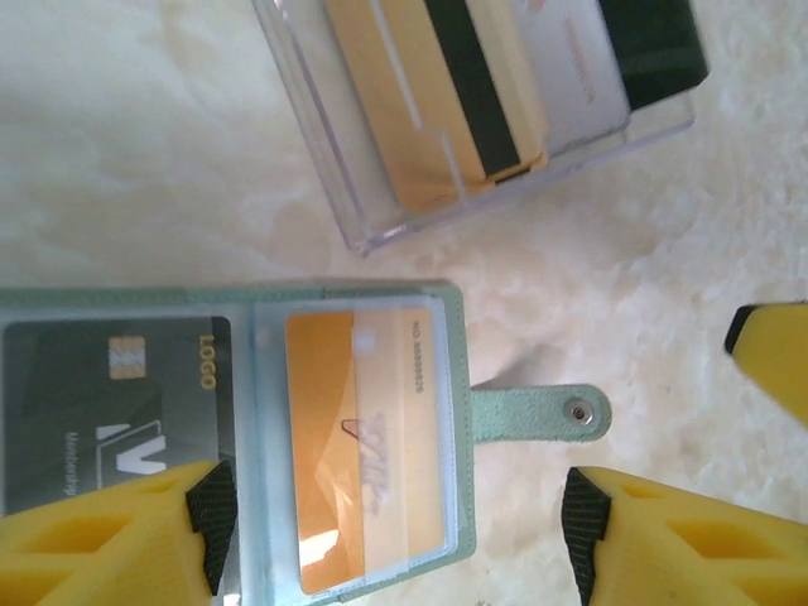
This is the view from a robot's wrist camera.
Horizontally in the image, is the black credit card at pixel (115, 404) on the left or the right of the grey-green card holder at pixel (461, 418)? left
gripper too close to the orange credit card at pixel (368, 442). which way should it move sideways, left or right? right
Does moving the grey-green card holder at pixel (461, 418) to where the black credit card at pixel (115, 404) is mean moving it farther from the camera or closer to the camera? closer
